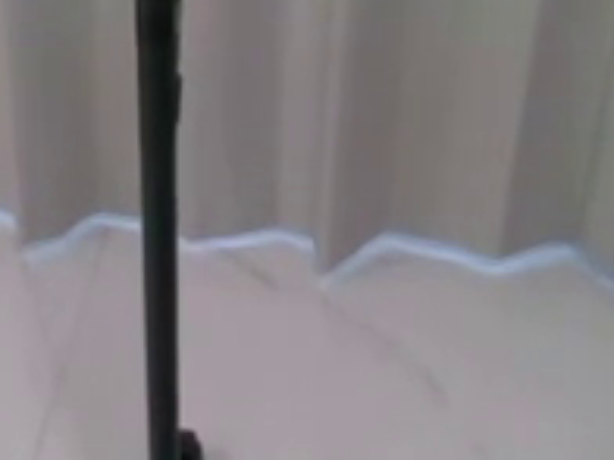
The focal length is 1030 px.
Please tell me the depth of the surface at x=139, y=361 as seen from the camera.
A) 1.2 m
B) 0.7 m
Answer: A) 1.2 m
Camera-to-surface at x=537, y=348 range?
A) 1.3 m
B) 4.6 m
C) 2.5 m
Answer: A) 1.3 m
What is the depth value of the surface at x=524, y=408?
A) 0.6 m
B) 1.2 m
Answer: B) 1.2 m
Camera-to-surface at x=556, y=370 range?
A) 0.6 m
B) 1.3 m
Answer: B) 1.3 m
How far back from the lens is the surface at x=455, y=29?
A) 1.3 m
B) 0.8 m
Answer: A) 1.3 m
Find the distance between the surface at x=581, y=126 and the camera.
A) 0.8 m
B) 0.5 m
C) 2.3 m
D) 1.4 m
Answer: D) 1.4 m
